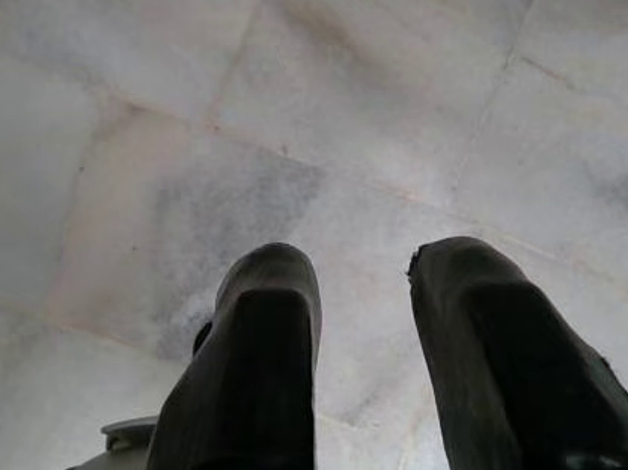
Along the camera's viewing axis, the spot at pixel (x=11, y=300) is 24.1 inches out.
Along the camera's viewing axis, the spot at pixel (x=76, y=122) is 24.5 inches out.
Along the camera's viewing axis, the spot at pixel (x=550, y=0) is 25.5 inches out.
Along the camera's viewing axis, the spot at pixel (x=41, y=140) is 24.4 inches out.
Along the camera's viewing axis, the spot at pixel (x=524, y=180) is 25.3 inches out.
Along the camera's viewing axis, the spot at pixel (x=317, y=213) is 24.9 inches out.
